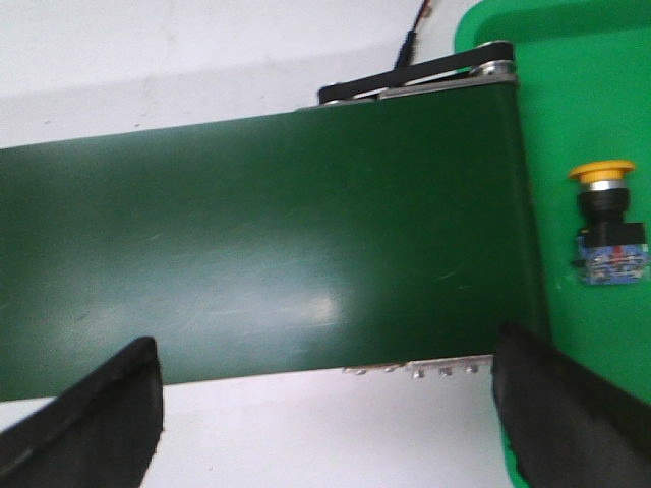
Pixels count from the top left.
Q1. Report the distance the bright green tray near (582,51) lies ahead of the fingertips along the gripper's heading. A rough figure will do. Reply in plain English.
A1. The gripper's remaining advance to be level with the bright green tray near (582,51) is 0.28 meters.

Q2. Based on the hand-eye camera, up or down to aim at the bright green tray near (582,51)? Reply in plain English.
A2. From the wrist cam's viewpoint, getting the tool on the bright green tray near (582,51) means going up.

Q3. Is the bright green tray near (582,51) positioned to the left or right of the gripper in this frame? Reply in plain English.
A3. Relative to the gripper, the bright green tray near (582,51) is on the right.

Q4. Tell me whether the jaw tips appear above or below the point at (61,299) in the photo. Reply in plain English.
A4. In the photo, the jaw tips are below the point at (61,299).

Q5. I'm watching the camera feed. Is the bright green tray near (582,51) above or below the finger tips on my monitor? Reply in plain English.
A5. In the image, the bright green tray near (582,51) is above the finger tips.

